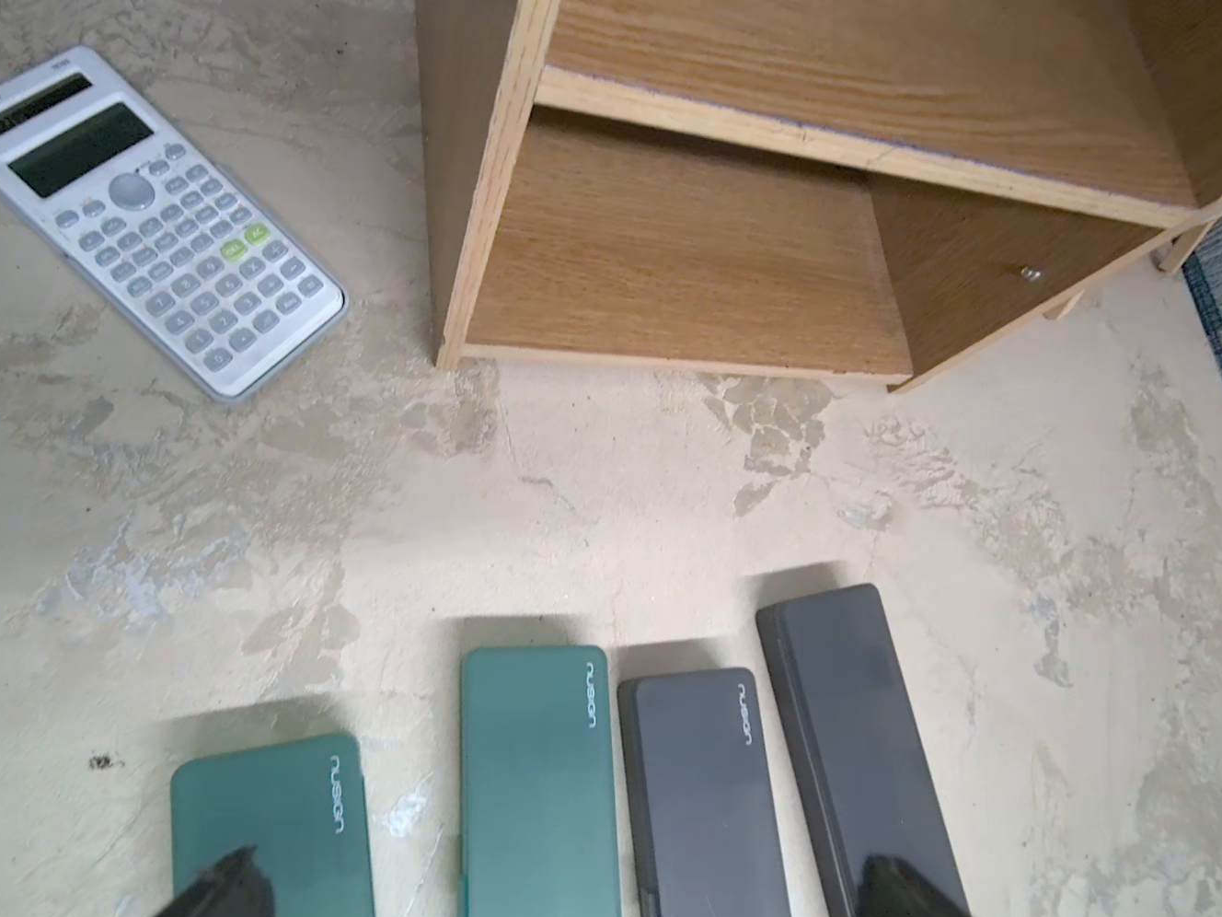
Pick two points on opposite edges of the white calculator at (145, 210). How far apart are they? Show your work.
Real span ≈ 7.9 cm
Edges: (85, 275), (200, 154)
Span in the image = √((200 − 85)² + (275 − 154)²) = 167 px
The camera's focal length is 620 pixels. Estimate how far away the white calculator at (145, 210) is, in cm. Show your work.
Distance = focal length × real span / span in the image = 620 × 7.9 / 167 = 29.3 cm
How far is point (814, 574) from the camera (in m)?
0.369
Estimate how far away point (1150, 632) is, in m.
0.448
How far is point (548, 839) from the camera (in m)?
0.265
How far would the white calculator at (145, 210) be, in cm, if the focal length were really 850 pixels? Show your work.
Distance = focal length × real span / span in the image = 850 × 7.9 / 167 = 40.2 cm
